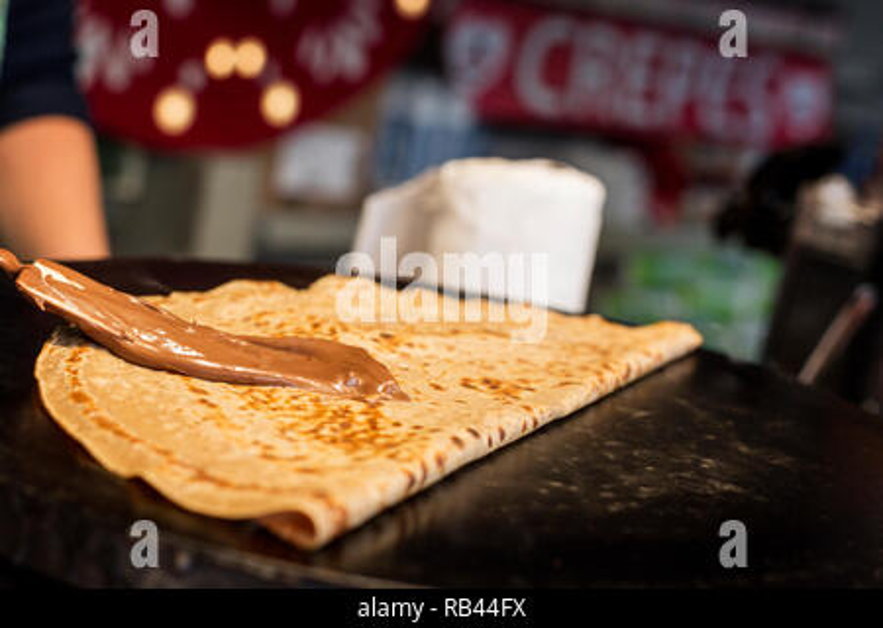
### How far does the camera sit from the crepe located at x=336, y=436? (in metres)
About 0.709 metres.

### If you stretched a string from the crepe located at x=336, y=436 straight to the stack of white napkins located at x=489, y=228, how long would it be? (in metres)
About 0.462 metres.

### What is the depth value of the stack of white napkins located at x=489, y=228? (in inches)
About 45.1 inches.

